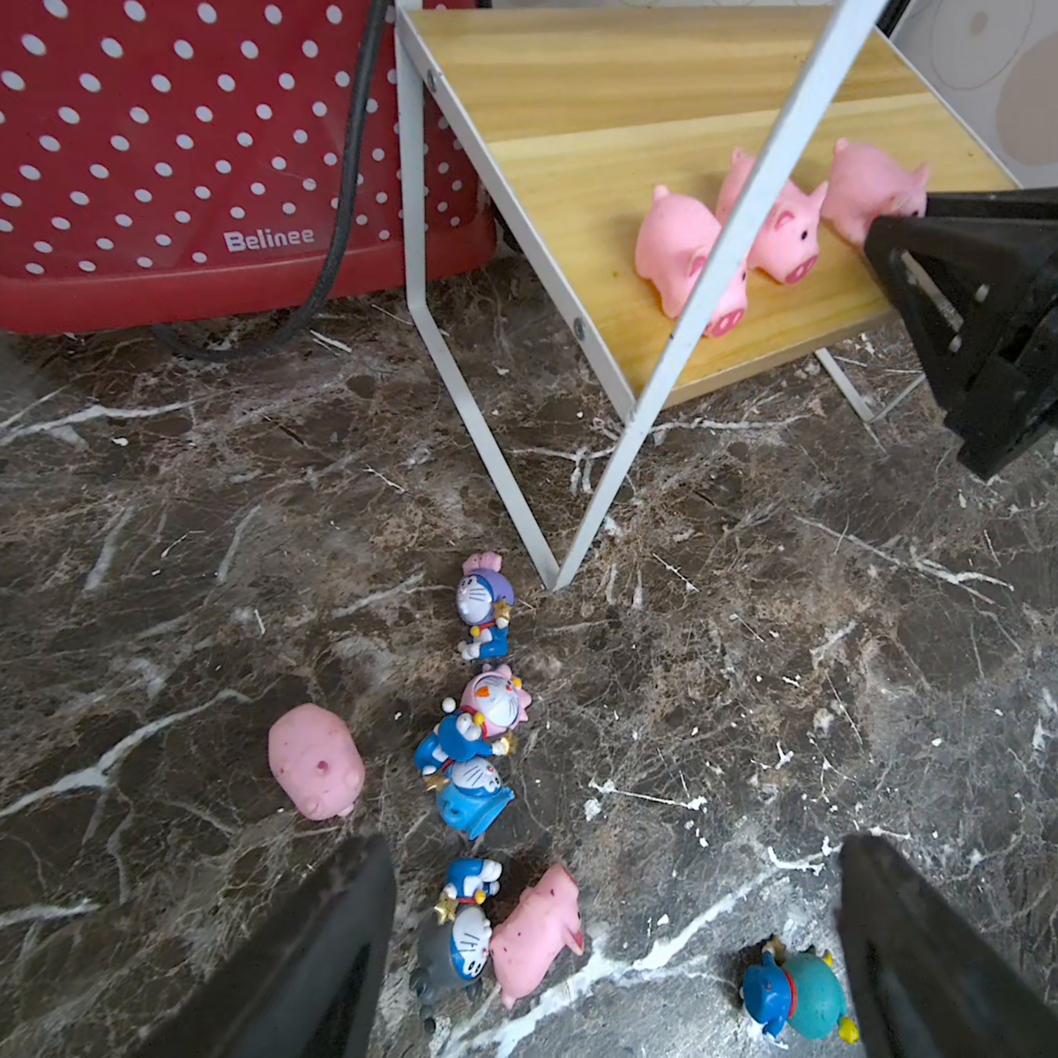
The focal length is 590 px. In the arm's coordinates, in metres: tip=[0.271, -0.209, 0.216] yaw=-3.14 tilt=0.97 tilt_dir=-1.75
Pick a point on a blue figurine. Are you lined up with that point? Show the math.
Blue figurine: at (469, 787)
Spot straight below the gripper: (495, 859)
Error right in the picture ≈ -0.017 m
Error up in the picture ≈ 0.027 m
Picture right, in the arm's axes = (cos(yaw), sin(yaw)) = (cos(-3.14), sin(-3.14)) = (-1.000, -0.002)
Picture up, in the arm's axes = (-sin(yaw), cos(yaw)) = (0.002, -1.000)
Move = error right × picture right + error up × picture up = -0.017 × (-1.000, -0.002) + 0.027 × (0.002, -1.000) = (0.017, -0.027) m
Goal = tip + move = (0.271, -0.209) + (0.017, -0.027) = (0.288, -0.236) m
Distance to move = √(0.017² + (-0.027)²) = 0.032 m
Lined up (within 0.02 m)? 0.032 ≥ 0.02, so no
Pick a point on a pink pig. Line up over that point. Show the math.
Pink pig: at (681, 226)
Spot straight below the gripper: (495, 859)
Error right in the picture ≈ 0.029 m
Error up in the picture ≈ 0.180 m
Picture right, in the arm's axes = (cos(yaw), sin(yaw)) = (cos(-3.14), sin(-3.14)) = (-1.000, -0.002)
Picture up, in the arm's axes = (-sin(yaw), cos(yaw)) = (0.002, -1.000)
Move = error right × picture right + error up × picture up = 0.029 × (-1.000, -0.002) + 0.180 × (0.002, -1.000) = (-0.029, -0.180) m
Goal = tip + move = (0.271, -0.209) + (-0.029, -0.180) = (0.242, -0.389) m
Distance to move = √((-0.029)² + (-0.180)²) = 0.182 m
Lined up before the move (within 0.02 m)? 0.182 ≥ 0.02, so no
